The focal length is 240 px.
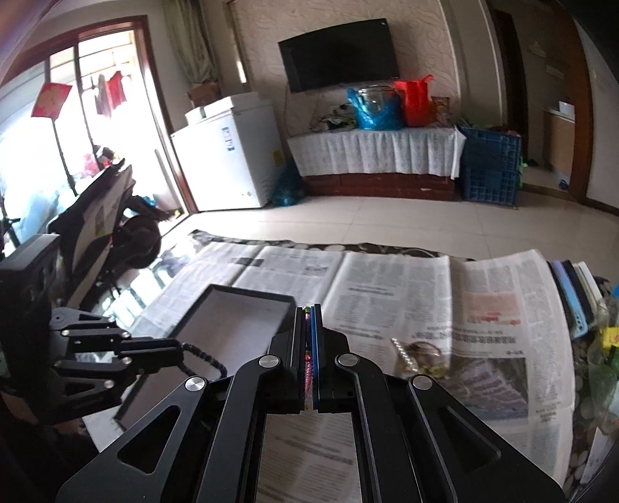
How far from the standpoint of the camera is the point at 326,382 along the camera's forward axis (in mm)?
73

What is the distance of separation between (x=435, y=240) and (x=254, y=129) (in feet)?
4.87

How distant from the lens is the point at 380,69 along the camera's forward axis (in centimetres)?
127.9

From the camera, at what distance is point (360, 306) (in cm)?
33.6

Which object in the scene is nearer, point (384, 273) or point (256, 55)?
point (384, 273)

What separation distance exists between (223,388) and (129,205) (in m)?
1.68

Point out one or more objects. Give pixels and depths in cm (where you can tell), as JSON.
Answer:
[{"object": "box", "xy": [231, 321], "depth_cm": 36.0}, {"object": "bracelet", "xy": [202, 356]}]

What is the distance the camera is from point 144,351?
137 millimetres

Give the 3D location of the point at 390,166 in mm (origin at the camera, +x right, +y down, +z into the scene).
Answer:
(533, -585, 1427)

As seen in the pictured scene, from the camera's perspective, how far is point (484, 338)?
236mm

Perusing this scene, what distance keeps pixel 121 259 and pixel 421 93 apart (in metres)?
2.12

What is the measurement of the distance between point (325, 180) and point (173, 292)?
1469 millimetres

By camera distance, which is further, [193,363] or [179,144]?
[179,144]

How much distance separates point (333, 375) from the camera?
76 millimetres

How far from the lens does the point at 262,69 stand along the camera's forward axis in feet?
5.30

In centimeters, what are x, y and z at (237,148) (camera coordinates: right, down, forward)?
(-52.5, -78.2, 155.8)

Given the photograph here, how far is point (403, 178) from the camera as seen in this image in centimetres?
143.6
